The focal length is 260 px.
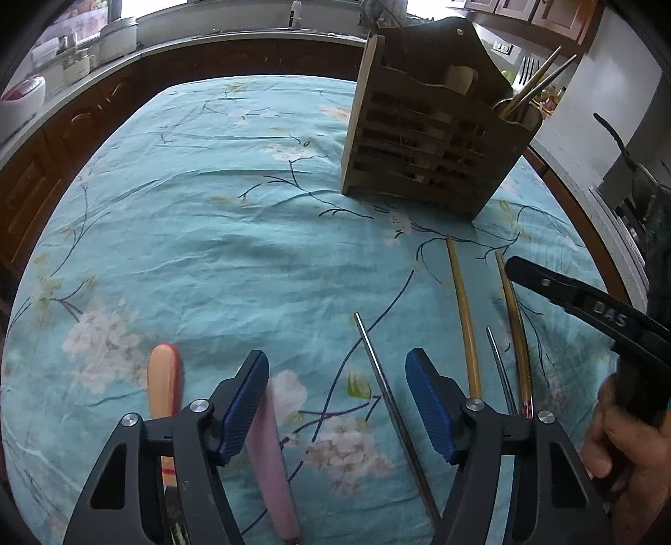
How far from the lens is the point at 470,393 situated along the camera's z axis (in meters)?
0.148

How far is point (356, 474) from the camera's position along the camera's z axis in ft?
0.364

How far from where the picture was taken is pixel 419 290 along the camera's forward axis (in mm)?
194

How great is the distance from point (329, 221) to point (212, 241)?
96 millimetres

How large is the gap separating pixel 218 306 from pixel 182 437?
10.4 centimetres

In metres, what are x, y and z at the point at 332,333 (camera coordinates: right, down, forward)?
(-0.002, 0.037, 0.161)

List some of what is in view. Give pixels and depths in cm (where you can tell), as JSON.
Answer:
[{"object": "pink handle", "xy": [270, 454], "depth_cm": 10.9}, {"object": "cloth", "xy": [198, 232], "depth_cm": 19.0}, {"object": "steel chopstick", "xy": [388, 390], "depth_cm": 14.4}, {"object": "rack", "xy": [424, 135]}]

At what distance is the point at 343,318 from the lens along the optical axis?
168mm

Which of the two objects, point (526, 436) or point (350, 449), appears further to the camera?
point (350, 449)

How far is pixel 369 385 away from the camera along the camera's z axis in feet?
0.475

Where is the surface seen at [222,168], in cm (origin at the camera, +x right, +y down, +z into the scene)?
(-11.8, -11.0, 24.6)

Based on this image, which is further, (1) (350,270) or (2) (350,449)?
(1) (350,270)

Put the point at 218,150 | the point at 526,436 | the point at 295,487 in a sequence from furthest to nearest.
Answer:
the point at 218,150 → the point at 295,487 → the point at 526,436

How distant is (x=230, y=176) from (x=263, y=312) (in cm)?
15.5

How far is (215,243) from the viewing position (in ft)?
0.614

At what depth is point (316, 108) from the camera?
389mm

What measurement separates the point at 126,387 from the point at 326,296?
145 mm

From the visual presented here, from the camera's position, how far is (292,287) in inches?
6.92
